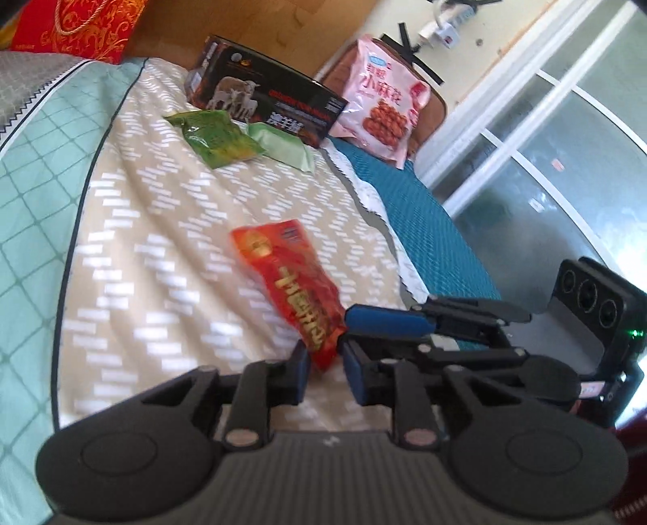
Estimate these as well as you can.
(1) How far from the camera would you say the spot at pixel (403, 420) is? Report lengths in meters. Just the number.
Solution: 0.065
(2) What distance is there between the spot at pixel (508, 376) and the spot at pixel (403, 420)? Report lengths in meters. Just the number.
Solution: 0.093
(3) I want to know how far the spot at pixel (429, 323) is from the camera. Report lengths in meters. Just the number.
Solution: 0.191
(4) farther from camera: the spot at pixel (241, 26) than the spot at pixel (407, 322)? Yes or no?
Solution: yes
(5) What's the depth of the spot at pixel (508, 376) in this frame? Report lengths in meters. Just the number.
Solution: 0.124
